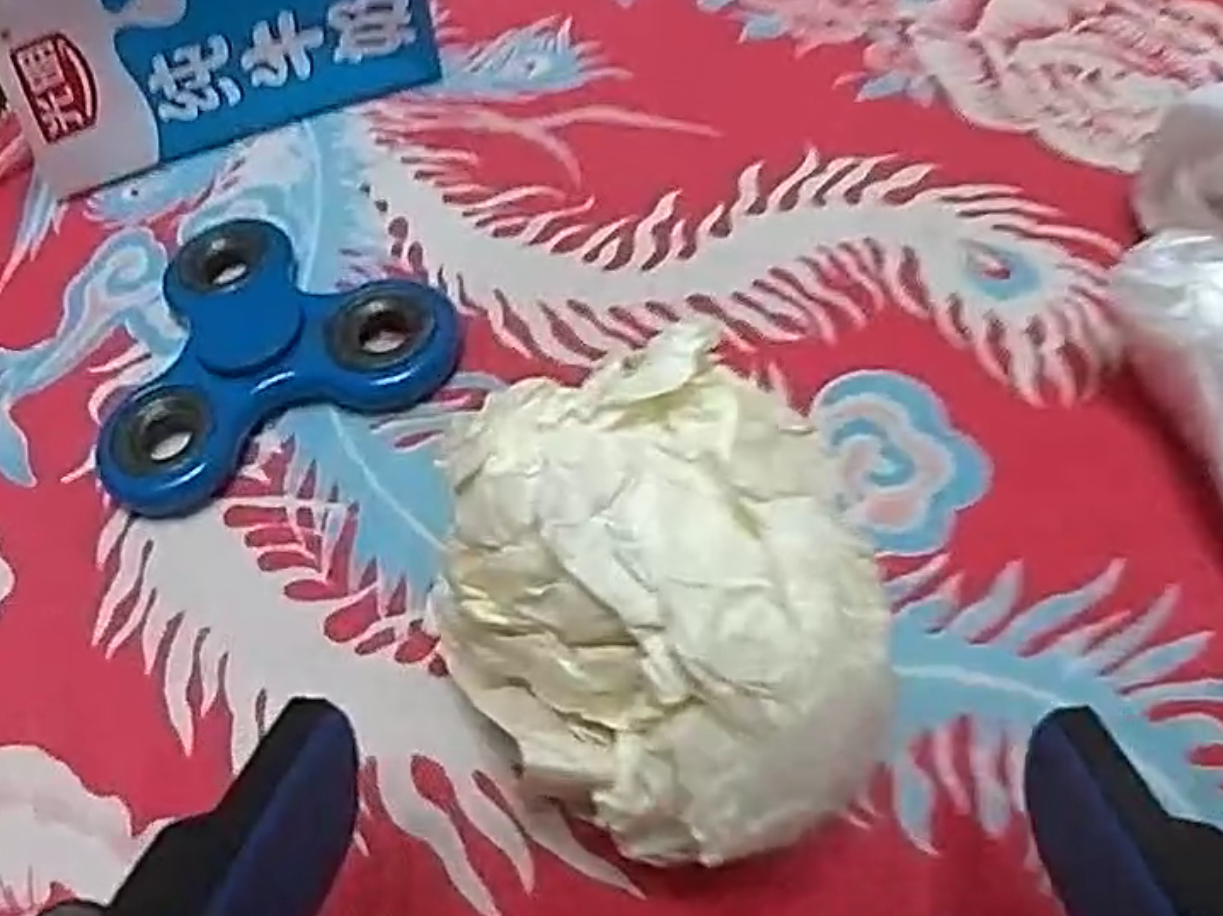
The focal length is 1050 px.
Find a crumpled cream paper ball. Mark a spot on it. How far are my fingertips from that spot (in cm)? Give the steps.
Where the fingertips would meet: pixel (695, 711), depth ≈ 13.1 cm
Crumpled cream paper ball: pixel (665, 635), depth ≈ 11.7 cm
Ahead = object depth - fingertip depth = 11.7 - 13.1 = -1.4 cm
Right of the fingertips ≈ -0.3 cm
Down from the fingertips ≈ -1.2 cm
Total distance = √(ahead² + right² + down²) = √((-1.4)² + (-0.3)² + (-1.2)²) = 1.9 cm
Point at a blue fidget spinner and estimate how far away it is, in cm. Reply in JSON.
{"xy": [278, 372], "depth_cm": 18.1}
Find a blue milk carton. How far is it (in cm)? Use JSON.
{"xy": [205, 28], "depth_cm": 21.2}
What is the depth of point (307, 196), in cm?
22.3
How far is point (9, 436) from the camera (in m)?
0.182
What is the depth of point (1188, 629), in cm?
15.9
